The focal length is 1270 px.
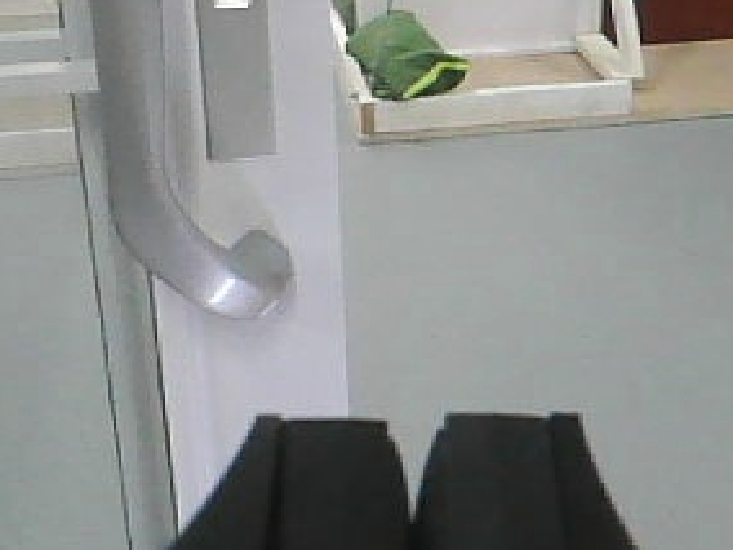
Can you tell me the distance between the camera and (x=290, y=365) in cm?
55.1

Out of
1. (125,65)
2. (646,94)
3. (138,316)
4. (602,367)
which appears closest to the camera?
(125,65)

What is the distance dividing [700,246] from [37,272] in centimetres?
190.5

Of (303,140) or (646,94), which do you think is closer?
(303,140)

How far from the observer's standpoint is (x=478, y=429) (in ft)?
0.360

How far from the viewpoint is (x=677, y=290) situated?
2.140m

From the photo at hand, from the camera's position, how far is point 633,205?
2.459 meters

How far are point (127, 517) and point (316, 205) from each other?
176mm

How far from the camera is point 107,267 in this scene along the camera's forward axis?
529 mm

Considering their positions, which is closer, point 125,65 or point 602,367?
point 125,65

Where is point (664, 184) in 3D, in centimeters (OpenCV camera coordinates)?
(60.2, -18.3, 254.6)

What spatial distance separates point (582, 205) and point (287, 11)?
2027mm

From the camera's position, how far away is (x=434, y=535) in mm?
96

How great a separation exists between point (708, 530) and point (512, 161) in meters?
1.253

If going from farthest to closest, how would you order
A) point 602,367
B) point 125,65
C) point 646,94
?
1. point 646,94
2. point 602,367
3. point 125,65

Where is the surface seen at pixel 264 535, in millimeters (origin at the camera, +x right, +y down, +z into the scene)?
(-8, 20, 98)

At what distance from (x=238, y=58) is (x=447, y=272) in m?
1.747

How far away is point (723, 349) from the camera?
1.965 m

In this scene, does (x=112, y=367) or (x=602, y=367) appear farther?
(x=602, y=367)

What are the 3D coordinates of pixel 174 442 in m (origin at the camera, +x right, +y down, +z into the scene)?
(-0.083, 0.072, 0.561)

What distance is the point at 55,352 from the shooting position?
557mm

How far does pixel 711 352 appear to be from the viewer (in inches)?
77.12

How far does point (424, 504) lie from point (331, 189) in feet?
1.424
